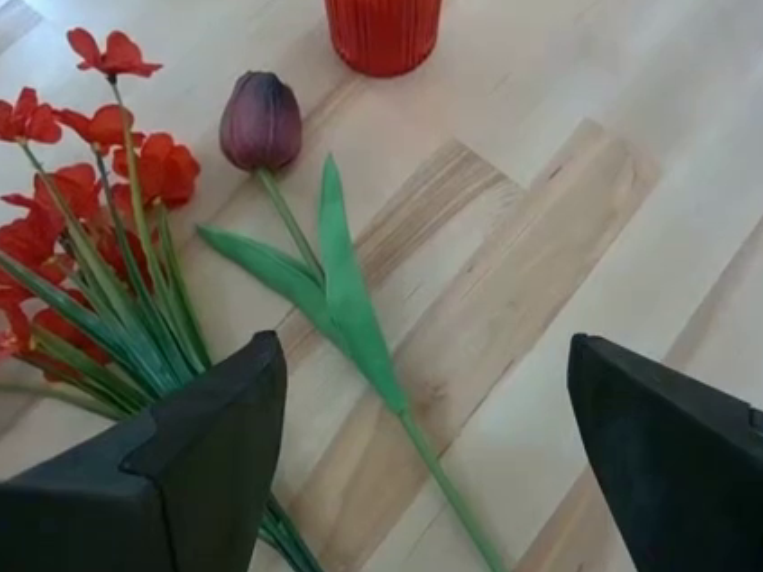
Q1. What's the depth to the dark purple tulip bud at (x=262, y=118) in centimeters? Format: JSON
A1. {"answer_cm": 24.0}

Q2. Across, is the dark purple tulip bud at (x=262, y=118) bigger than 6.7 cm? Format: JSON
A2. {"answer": false}

